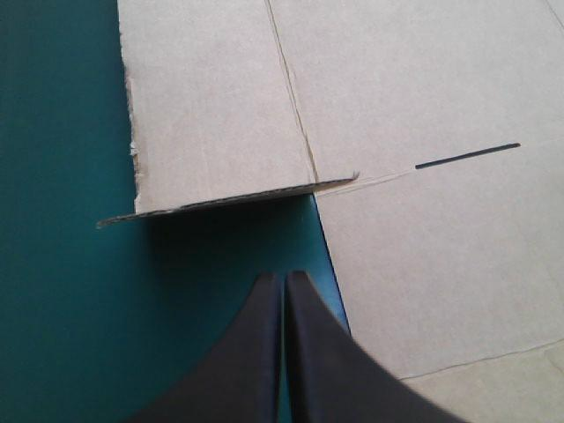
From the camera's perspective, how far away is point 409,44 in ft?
0.878

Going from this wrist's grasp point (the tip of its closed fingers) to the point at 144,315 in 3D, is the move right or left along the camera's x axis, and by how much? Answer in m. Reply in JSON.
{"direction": "left", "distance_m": 0.069}

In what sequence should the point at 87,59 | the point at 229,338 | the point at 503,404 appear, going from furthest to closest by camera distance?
the point at 87,59 → the point at 503,404 → the point at 229,338

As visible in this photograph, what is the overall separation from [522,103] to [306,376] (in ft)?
0.773

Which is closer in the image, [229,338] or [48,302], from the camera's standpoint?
[229,338]

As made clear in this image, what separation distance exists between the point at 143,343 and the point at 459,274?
15.9cm

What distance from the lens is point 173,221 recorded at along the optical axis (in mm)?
237

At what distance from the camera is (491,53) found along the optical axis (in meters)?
0.262

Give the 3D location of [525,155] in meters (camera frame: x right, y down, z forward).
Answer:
(0.133, -0.018, 0.237)

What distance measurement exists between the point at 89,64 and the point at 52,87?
0.027 meters

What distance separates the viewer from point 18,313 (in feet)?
0.736

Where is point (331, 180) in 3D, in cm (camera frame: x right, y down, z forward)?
(2.8, -0.5, 22.6)

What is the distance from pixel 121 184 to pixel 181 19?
117 millimetres

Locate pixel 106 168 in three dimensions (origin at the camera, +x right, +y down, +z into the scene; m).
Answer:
(-0.099, -0.012, 0.252)

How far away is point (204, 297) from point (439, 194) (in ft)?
0.438

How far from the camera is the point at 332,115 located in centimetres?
25.3

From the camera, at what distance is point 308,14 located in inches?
11.06

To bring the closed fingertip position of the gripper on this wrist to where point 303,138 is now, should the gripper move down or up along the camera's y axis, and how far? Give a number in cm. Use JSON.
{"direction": "up", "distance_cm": 6.1}

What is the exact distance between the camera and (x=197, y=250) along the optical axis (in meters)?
0.230

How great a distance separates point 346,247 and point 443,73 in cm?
12.1

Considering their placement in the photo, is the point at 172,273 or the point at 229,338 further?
the point at 172,273

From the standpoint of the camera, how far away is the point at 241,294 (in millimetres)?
220

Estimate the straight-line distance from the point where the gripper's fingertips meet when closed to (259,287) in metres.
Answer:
0.018

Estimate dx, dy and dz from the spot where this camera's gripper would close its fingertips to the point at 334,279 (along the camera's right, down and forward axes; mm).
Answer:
(27, 14, 99)

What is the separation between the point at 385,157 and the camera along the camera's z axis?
24.2 cm

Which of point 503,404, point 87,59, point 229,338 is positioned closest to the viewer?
point 229,338

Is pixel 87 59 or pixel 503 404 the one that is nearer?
pixel 503 404
